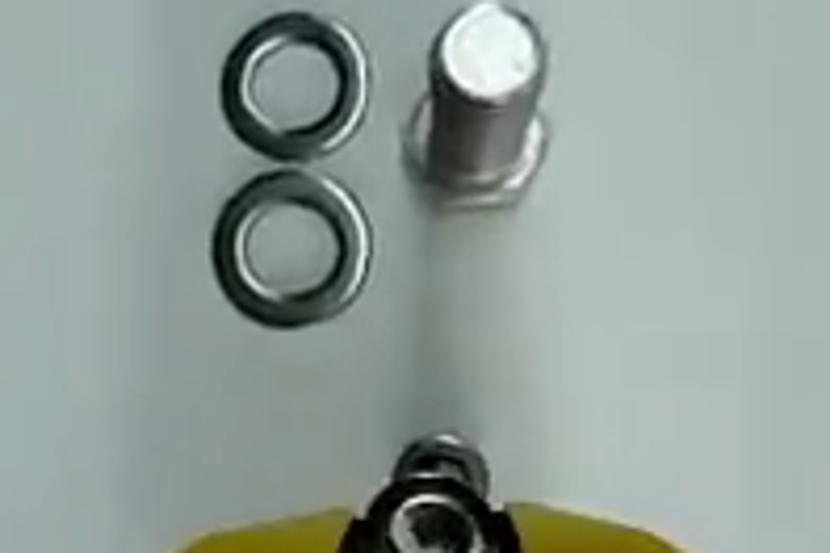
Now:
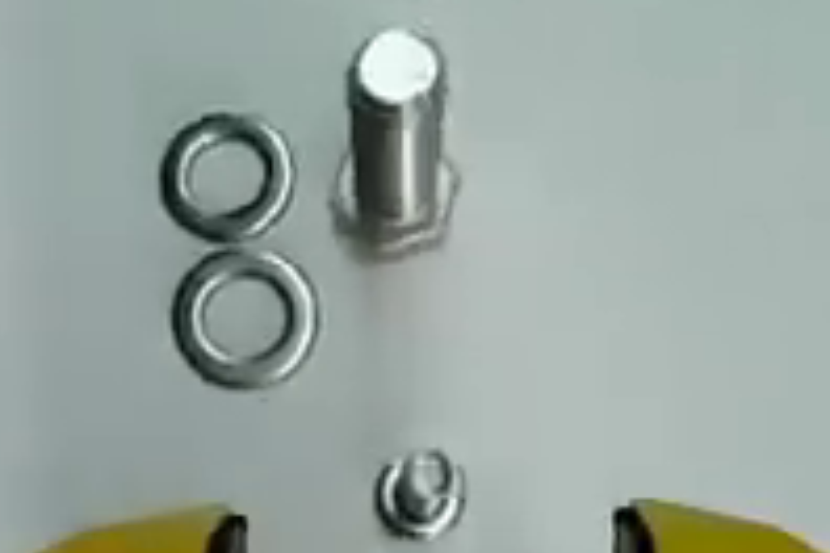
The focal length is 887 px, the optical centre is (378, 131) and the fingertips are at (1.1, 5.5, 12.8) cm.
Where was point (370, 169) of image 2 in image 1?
[449, 137]
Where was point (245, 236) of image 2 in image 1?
[307, 156]
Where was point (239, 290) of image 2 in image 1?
[291, 217]
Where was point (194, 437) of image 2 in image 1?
[223, 372]
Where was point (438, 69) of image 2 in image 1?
[536, 58]
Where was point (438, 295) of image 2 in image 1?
[506, 260]
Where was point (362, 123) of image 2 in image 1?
[445, 102]
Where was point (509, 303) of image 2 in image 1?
[578, 275]
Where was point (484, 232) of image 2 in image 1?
[567, 195]
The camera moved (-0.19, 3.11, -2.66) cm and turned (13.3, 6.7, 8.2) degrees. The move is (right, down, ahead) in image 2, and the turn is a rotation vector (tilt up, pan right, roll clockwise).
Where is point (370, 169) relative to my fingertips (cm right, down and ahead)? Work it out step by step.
Same point in image 1: (449, 137)
Lens distortion: small
Corrected for the turn = (449, 137) rotated by (-13.3, -6.7, -8.2) degrees = (361, 343)
Parallax in y = 343 - 169 = 174 px
Pixels from centre = 343 - 131 = 212 px
Depth = (focal length · move down - pixels from centre · move ahead) / parallax = (887 · 3.11 - 212 · (-2.66)) / 174 = (2758.57 - (-563.92)) / 174 = 3322.49 / 174 = 19.1 cm
Right of the camera = (x - centre x) · depth / focal length = (370 - 378) · 19.1 / 887 = -0.2 cm
Down from the camera = (y - centre y) · depth / focal length = (169 - 131) · 19.1 / 887 = 0.8 cm
Offset = (right, down, depth) - fingertips = (-0.2, 0.8, 19.1) - (1.1, 5.5, 12.8) = (-1.3, -4.7, 6.3) cm
Between the fingers? no
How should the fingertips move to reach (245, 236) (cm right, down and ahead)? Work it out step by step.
Same point in image 1: (307, 156)
Lens distortion: small
Corrected for the turn = (307, 156) rotated by (-13.3, -6.7, -8.2) degrees = (216, 387)
Parallax in y = 387 - 236 = 151 px
Pixels from centre = 387 - 131 = 256 px
Depth = (focal length · move down - pixels from centre · move ahead) / parallax = (887 · 3.11 - 256 · (-2.66)) / 151 = (2758.57 - (-680.96)) / 151 = 3439.53 / 151 = 22.8 cm
Right of the camera = (x - centre x) · depth / focal length = (245 - 378) · 22.8 / 887 = -3.4 cm
Down from the camera = (y - centre y) · depth / focal length = (236 - 131) · 22.8 / 887 = 2.7 cm
Offset = (right, down, depth) - fingertips = (-3.4, 2.7, 22.8) - (1.1, 5.5, 12.8) = (-4.5, -2.8, 10.0) cm
Between the fingers? no
